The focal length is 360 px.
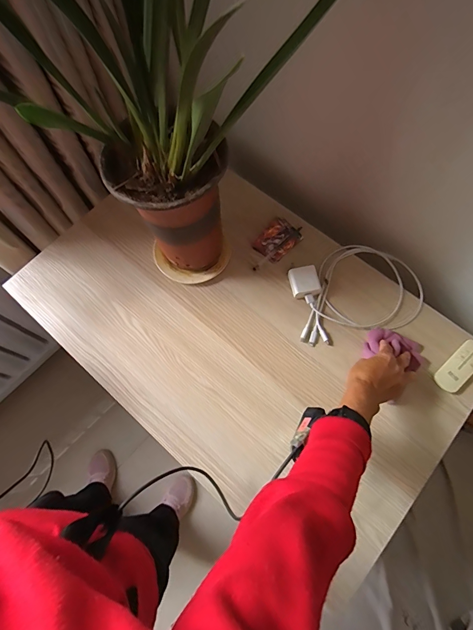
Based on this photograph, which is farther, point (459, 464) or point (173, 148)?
point (459, 464)

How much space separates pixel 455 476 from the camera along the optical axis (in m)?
0.764

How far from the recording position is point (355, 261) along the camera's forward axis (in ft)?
2.257

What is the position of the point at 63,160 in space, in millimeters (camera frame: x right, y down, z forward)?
(-351, -315, 723)

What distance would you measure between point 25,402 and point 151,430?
1.287 m

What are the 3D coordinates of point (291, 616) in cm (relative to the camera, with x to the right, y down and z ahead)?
(3.3, 18.2, 21.4)

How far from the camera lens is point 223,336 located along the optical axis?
651mm

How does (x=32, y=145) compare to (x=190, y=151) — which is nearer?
(x=190, y=151)

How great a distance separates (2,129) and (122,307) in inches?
14.15

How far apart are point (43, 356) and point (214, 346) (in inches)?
34.57

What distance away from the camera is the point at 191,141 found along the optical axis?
0.409 meters

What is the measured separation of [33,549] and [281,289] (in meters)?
0.522

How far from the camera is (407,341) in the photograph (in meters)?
0.623

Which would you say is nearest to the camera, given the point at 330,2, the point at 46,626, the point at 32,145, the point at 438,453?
the point at 46,626

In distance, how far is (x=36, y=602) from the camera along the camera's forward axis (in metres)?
0.212

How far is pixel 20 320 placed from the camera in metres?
1.078

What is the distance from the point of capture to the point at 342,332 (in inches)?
25.07

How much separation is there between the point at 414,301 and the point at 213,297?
37.2 centimetres

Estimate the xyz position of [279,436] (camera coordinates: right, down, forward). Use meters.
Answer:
(0.070, 0.197, 0.576)

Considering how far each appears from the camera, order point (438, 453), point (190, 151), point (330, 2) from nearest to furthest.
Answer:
point (330, 2), point (190, 151), point (438, 453)

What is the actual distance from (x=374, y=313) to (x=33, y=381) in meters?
1.503

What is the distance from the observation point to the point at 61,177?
735mm

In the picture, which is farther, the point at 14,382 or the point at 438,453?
the point at 14,382
